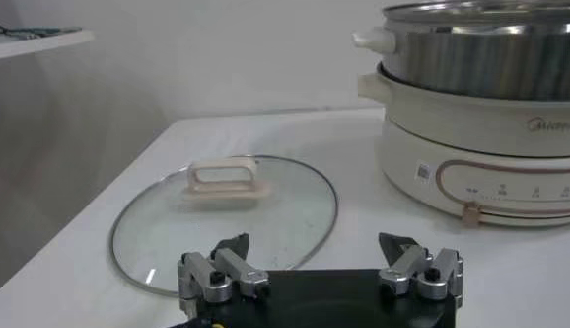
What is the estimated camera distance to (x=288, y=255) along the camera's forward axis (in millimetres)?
342

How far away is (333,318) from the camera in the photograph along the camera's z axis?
0.134 m

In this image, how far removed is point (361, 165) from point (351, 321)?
388mm

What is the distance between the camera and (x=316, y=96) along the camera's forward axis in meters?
0.733

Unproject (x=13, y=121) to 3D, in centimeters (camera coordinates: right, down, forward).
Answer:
(-66.4, -10.5, 81.1)

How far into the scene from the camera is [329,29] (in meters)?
0.664

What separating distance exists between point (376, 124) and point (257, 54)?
0.294 metres

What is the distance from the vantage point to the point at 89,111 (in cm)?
79.2

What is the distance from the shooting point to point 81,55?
0.732 metres

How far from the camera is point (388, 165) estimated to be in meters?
0.432

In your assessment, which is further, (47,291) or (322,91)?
(322,91)

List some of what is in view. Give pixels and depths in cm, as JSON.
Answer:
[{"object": "cover", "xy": [275, 215], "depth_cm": 40.5}]

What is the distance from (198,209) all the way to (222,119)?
0.361 metres

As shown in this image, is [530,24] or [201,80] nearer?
[530,24]

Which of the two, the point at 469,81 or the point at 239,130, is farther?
the point at 239,130

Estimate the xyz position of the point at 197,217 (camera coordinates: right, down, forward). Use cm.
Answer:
(-11.0, 6.8, 41.5)

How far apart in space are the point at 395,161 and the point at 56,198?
933 millimetres

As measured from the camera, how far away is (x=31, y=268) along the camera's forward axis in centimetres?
36.2
